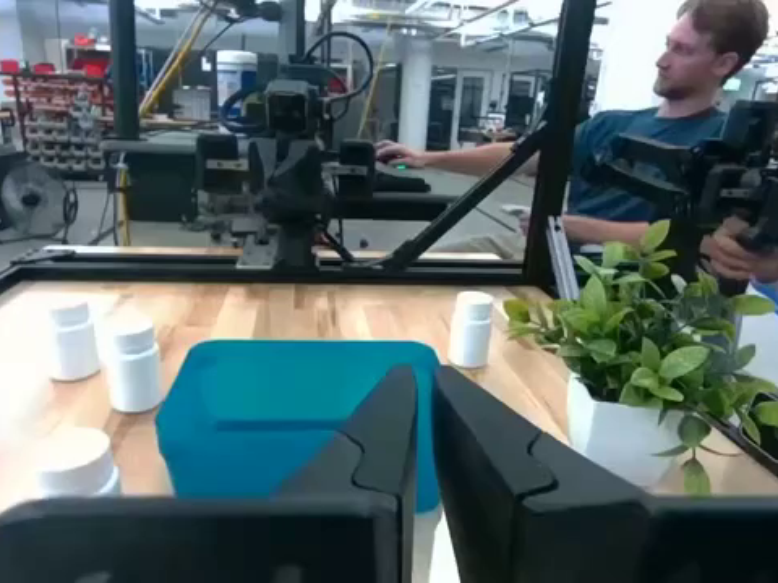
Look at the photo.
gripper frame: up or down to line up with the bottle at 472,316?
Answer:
Down.
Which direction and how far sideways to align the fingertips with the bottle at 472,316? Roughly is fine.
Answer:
7 cm to the right.
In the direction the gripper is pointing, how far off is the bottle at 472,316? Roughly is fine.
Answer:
32 cm.
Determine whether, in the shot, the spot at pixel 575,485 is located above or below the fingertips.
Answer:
Below.
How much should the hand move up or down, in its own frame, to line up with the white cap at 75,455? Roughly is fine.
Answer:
11 cm down.
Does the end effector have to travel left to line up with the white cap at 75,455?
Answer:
Yes.
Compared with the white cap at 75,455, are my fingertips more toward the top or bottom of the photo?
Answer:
Top.
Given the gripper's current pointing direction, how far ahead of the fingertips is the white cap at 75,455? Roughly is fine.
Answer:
12 cm.
